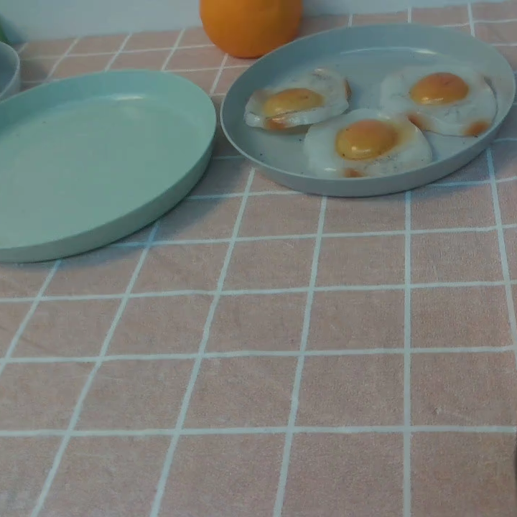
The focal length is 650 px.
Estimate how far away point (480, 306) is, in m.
0.306
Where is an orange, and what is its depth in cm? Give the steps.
Pixel: (249, 26)
Edge pixels: (204, 29), (298, 29)
Apparent size = 298 - 204 = 94 px
True size ≈ 7.2 cm
Distance from the camera = focal length × true size / apparent size = 650 × 7.2 / 94 = 49.8 cm
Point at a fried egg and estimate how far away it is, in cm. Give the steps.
Pixel: (441, 94)
Edge pixels: (380, 93), (496, 102)
Apparent size = √((496 - 380)² + (102 - 93)²) = 116 px
True size ≈ 7.7 cm
Distance from the camera = focal length × true size / apparent size = 650 × 7.7 / 116 = 43.1 cm
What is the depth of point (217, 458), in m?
0.264
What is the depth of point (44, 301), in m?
0.340
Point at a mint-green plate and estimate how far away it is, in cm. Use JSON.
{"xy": [67, 167], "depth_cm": 42.6}
